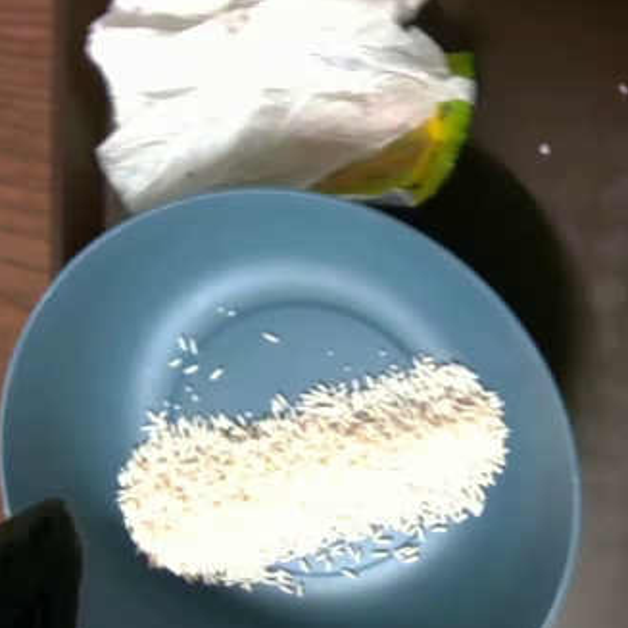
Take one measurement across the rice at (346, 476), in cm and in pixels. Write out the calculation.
True size: about 15.8 cm
Edges: (125, 523), (503, 443)
Apparent size = sqrt((503 - 125)^2 + (523 - 443)^2) = 386 px
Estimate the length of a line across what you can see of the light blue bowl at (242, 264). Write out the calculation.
True size: about 19.5 cm
Edges: (0, 430), (569, 430)
Apparent size = 569 - 0 = 569 px
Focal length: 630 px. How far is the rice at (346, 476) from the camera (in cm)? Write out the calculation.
Distance = focal length * true size / apparent size = 630 * 15.8 / 386 = 25.8 cm
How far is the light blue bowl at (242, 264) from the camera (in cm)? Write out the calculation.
Distance = focal length * true size / apparent size = 630 * 19.5 / 569 = 21.6 cm
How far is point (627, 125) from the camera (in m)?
0.219
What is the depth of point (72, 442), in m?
0.240
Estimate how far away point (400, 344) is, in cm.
23.9
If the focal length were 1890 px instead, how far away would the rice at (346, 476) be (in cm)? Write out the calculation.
Distance = focal length * true size / apparent size = 1890 * 15.8 / 386 = 77.4 cm
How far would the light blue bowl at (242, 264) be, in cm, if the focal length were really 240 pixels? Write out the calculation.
Distance = focal length * true size / apparent size = 240 * 19.5 / 569 = 8.2 cm
